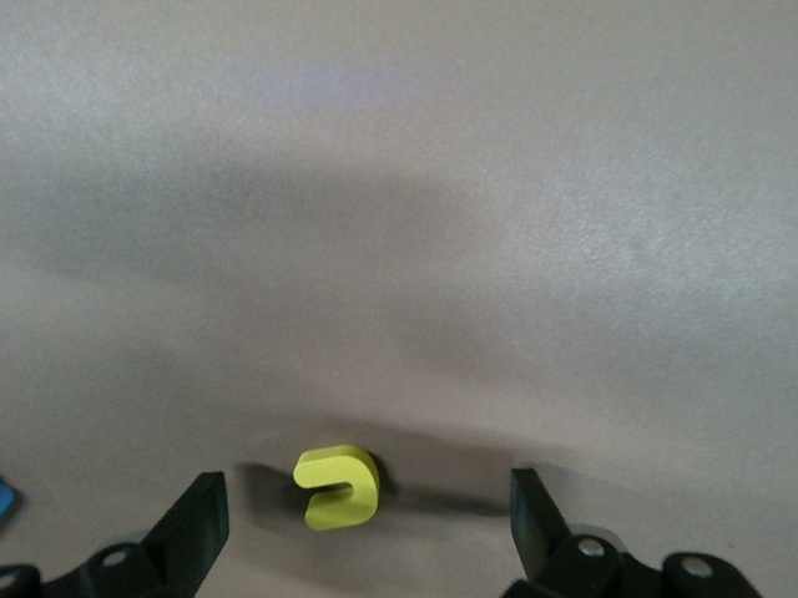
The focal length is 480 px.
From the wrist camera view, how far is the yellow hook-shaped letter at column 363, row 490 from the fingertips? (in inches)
About 0.7 in
